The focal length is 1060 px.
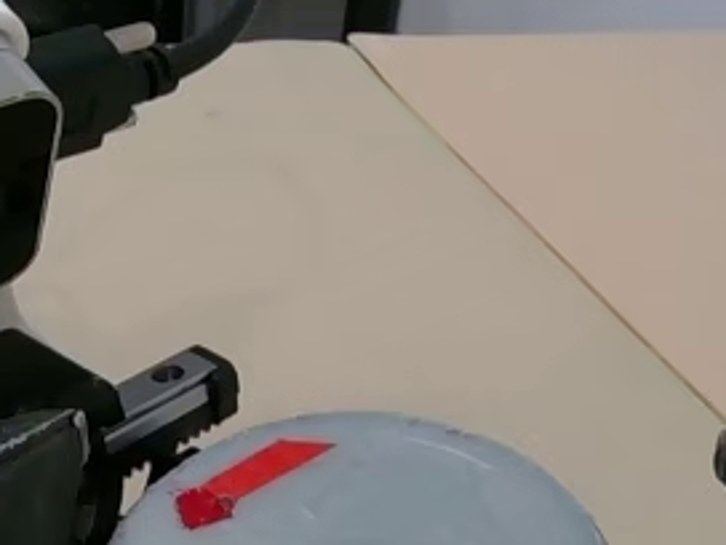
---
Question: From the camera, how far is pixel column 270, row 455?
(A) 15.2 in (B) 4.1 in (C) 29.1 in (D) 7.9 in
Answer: (B) 4.1 in

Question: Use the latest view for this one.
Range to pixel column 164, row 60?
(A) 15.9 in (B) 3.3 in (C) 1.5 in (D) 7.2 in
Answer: (D) 7.2 in

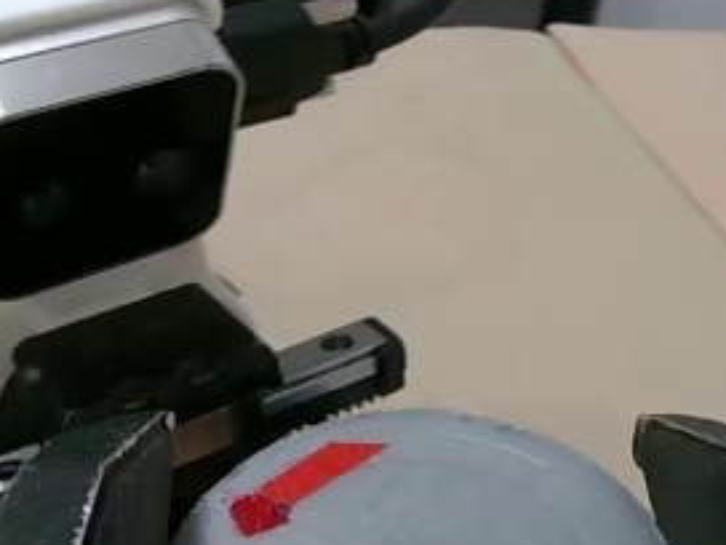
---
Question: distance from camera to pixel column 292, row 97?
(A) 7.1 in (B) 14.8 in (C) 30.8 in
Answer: (A) 7.1 in

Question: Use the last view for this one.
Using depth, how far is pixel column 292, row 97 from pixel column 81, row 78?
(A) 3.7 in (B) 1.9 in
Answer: (B) 1.9 in

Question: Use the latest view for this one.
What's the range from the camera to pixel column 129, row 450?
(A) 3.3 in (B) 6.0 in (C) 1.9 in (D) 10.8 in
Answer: (A) 3.3 in

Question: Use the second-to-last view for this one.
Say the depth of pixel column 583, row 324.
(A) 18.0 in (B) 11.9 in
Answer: (A) 18.0 in

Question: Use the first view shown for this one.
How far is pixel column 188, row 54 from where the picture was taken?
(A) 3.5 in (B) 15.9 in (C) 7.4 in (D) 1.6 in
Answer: (C) 7.4 in

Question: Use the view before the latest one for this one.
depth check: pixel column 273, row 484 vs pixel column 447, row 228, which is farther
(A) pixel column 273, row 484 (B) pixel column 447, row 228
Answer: (B) pixel column 447, row 228

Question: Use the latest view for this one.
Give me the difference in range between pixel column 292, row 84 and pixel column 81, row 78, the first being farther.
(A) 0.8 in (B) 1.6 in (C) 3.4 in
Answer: (B) 1.6 in

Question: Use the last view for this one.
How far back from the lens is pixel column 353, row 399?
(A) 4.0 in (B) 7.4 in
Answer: (B) 7.4 in

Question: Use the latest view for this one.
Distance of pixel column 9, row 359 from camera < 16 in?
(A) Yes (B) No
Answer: (A) Yes

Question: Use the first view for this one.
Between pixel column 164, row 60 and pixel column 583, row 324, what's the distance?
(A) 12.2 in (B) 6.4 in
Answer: (A) 12.2 in

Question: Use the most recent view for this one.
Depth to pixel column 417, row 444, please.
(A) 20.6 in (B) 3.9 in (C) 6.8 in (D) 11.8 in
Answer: (B) 3.9 in

